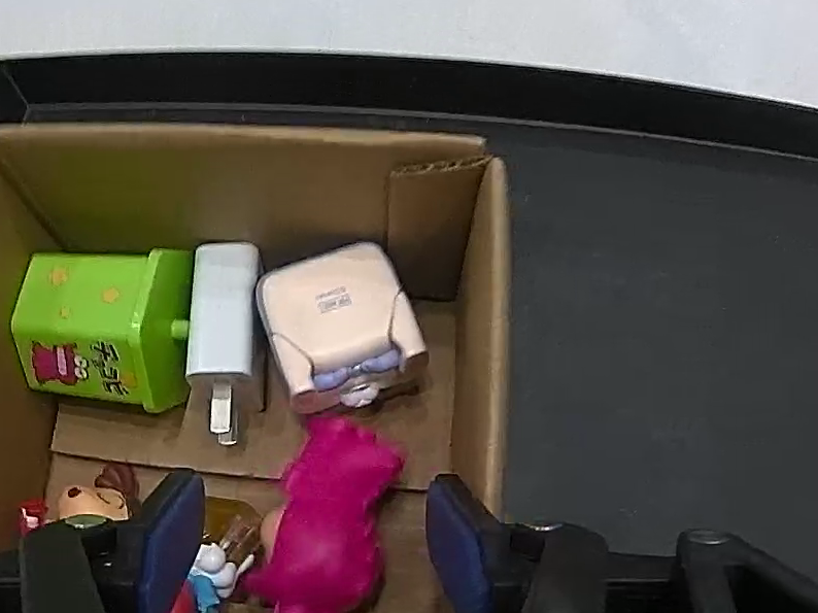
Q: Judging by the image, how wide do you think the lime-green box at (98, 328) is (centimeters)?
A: Probably around 5.6 centimeters.
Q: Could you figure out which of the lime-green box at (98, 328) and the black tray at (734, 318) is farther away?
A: The black tray, I'd say.
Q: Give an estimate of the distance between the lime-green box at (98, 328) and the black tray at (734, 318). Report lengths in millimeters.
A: About 232 millimeters.
